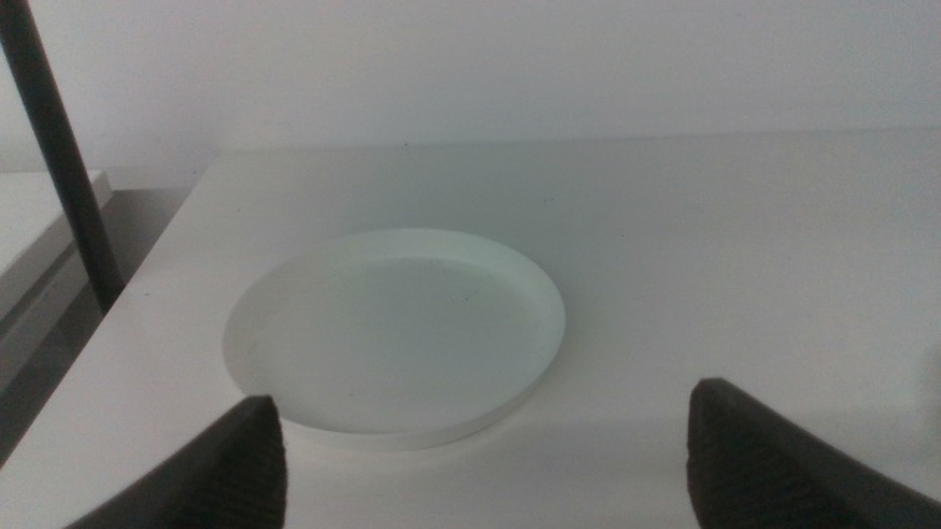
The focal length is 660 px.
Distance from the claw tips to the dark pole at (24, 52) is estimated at 40 cm.
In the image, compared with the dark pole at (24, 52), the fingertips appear lower.
